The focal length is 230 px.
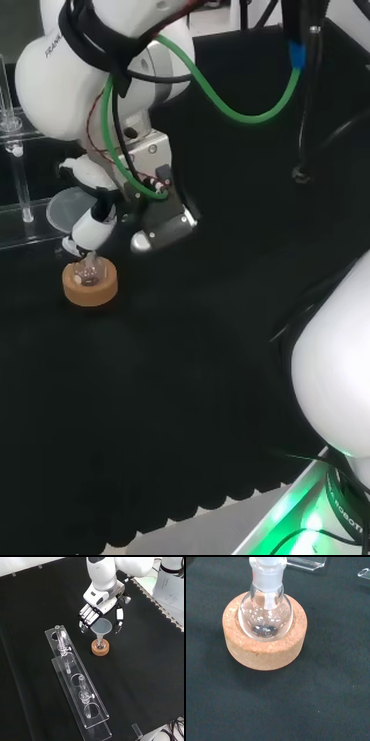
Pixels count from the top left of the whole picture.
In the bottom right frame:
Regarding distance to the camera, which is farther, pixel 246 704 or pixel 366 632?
pixel 366 632

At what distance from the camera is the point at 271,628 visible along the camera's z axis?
20.1 cm

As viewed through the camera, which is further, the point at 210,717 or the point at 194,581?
the point at 194,581

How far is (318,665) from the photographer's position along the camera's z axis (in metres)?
0.226

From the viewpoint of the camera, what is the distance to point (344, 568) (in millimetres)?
315

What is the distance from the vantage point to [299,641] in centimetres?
20.6

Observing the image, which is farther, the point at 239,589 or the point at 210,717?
the point at 239,589

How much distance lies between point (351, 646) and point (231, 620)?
12.4cm

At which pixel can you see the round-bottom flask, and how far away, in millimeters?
(266, 615), 197 millimeters

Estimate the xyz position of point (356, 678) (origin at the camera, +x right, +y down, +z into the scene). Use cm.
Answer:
(7.3, 2.8, 22.2)

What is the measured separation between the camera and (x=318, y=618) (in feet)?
0.854

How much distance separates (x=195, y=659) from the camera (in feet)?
0.715

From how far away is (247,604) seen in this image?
0.660 feet

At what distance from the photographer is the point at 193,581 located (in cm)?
27.6

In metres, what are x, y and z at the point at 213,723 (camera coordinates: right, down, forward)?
(-0.051, 0.060, 0.186)

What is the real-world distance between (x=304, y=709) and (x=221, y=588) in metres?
0.169

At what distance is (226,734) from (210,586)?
172 mm

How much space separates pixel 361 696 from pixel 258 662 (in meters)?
0.097
